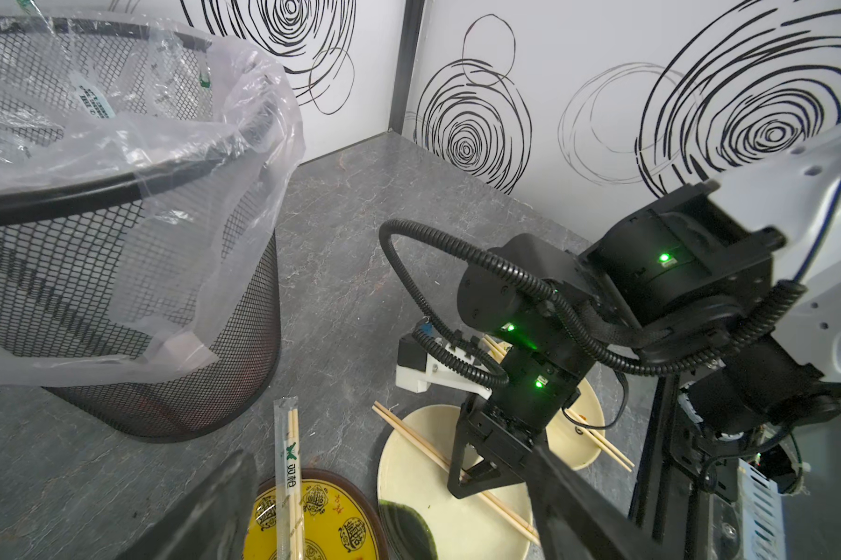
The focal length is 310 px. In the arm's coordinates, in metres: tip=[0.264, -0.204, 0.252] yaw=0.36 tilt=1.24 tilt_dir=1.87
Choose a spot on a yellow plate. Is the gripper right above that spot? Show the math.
Yellow plate: at (332, 526)
Going straight down, the gripper lands at: (345, 552)
Error right in the image ≈ -0.013 m
Error up in the image ≈ 0.017 m
Image right, in the arm's axes = (cos(yaw), sin(yaw)) = (cos(0.36), sin(0.36)) = (0.936, 0.352)
Image up, in the arm's axes = (-sin(yaw), cos(yaw)) = (-0.352, 0.936)
Move = error right × image right + error up × image up = -0.013 × (0.936, 0.352) + 0.017 × (-0.352, 0.936) = (-0.018, 0.011) m
Goal = tip + move = (0.264, -0.204) + (-0.018, 0.011) = (0.246, -0.193) m
Length of the move = √((-0.018)² + 0.011²) = 0.021 m
Lined up (within 0.02 m)? 0.021 ≥ 0.02, so no
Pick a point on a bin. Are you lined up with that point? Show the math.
Bin: at (41, 300)
Going straight down, the gripper lands at: (345, 552)
Error right in the image ≈ -0.150 m
Error up in the image ≈ 0.062 m
Image right, in the arm's axes = (cos(yaw), sin(yaw)) = (cos(0.36), sin(0.36)) = (0.936, 0.352)
Image up, in the arm's axes = (-sin(yaw), cos(yaw)) = (-0.352, 0.936)
Move = error right × image right + error up × image up = -0.150 × (0.936, 0.352) + 0.062 × (-0.352, 0.936) = (-0.162, 0.005) m
Goal = tip + move = (0.264, -0.204) + (-0.162, 0.005) = (0.102, -0.199) m
Length of the move = √((-0.162)² + 0.005²) = 0.162 m
Lined up (within 0.02 m)? 0.162 ≥ 0.02, so no
